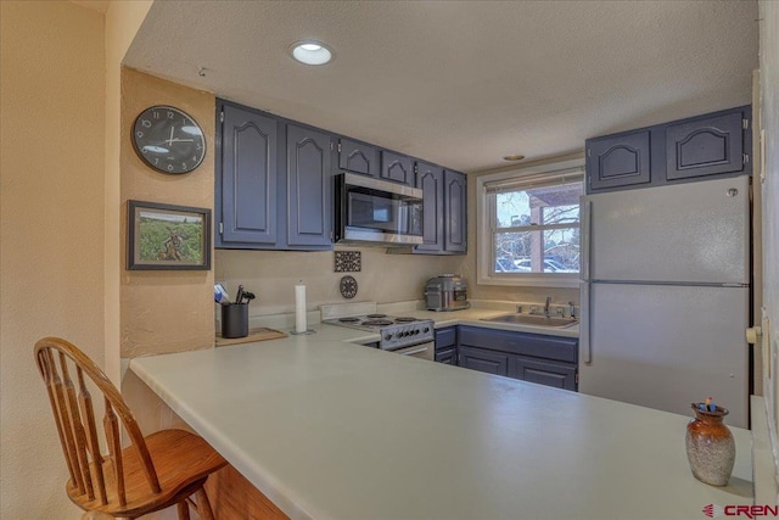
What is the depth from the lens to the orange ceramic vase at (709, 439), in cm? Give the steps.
Edges: (710, 402), (710, 485)
Actual size across the view ≈ 14.4 cm
Apparent size = 485 − 402 = 83 px
Focal length ≈ 400 px
Distance = focal length × actual size ÷ apparent size = 400 × 14.4 ÷ 83 = 69.4 cm
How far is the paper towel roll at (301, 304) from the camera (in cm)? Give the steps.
Edges: (300, 281), (301, 333)
Actual size across the view ≈ 31.3 cm
Apparent size = √((301 − 300)² + (333 − 281)²) = 52 px
Distance = focal length × actual size ÷ apparent size = 400 × 31.3 ÷ 52 = 240.8 cm
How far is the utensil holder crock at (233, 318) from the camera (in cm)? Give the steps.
Edges: (234, 302), (234, 338)
Actual size across the view ≈ 18.8 cm
Apparent size = 338 − 302 = 36 px
Distance = focal length × actual size ÷ apparent size = 400 × 18.8 ÷ 36 = 208.9 cm
